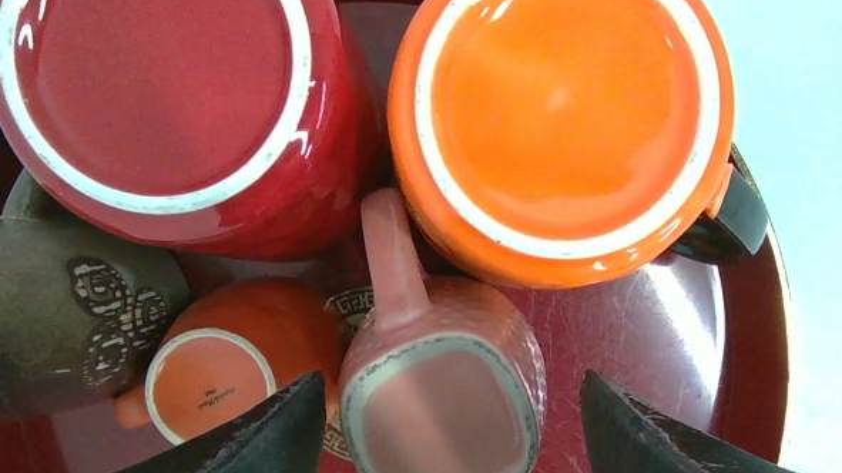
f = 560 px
Q1. how far left-right is the small orange cup at 254,335 relative to the hand
[A] 6 cm left
[B] 6 cm right
A1. A

Q2. How far past the fingertips, in the pointing direction, is the red mug at 197,114?
[A] 3 cm
[B] 12 cm
[C] 6 cm
A2. A

Q3. Which way must you shift to be aligned with the red mug at 197,114: left or right?
[A] left
[B] right
A3. A

